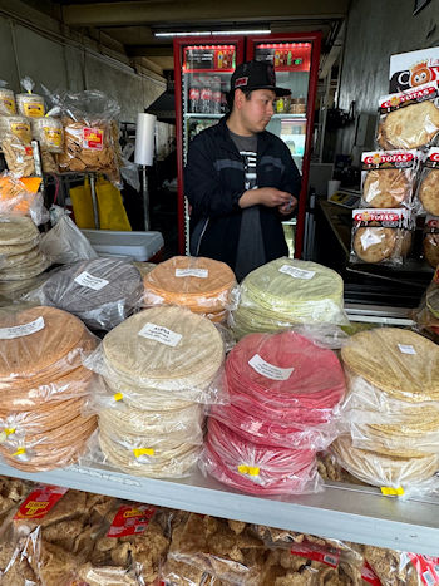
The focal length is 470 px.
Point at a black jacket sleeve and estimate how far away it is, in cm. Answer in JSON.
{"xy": [207, 183], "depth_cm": 232.4}
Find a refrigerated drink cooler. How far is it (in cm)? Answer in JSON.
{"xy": [212, 106], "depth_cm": 382.1}
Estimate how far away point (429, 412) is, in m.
0.978
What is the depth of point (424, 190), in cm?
152.2
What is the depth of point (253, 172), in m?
2.459
